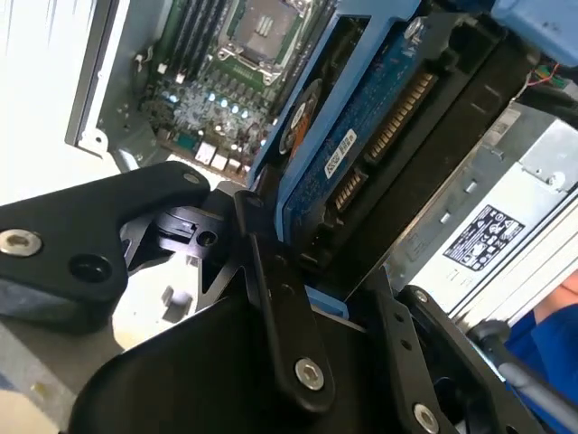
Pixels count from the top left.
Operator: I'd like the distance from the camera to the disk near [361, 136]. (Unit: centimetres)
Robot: 9.9 centimetres
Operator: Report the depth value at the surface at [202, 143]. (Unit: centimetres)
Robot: 42.1 centimetres
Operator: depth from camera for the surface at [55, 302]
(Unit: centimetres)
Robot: 6.0 centimetres
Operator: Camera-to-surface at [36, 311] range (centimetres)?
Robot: 6.1 centimetres
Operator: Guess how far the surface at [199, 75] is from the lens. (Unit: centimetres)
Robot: 40.6 centimetres
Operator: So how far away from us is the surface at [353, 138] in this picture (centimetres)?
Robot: 10.3 centimetres
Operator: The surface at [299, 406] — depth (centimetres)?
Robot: 6.0 centimetres
